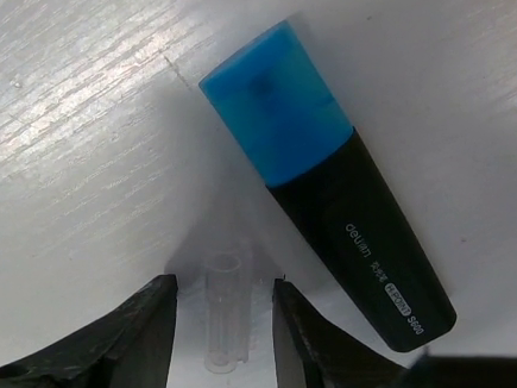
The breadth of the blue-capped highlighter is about 2.6 centimetres.
